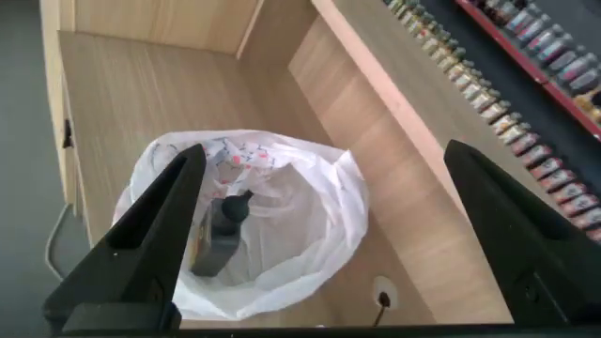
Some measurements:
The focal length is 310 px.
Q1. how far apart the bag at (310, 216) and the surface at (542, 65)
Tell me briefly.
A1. The estimated distance from the surface at (542, 65) to the bag at (310, 216) is 206.9 cm.

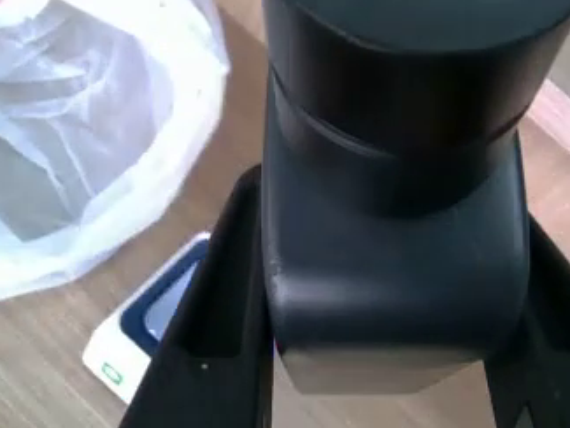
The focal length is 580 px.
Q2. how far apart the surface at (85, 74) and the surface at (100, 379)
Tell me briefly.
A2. The estimated distance from the surface at (100, 379) to the surface at (85, 74) is 25.2 cm.

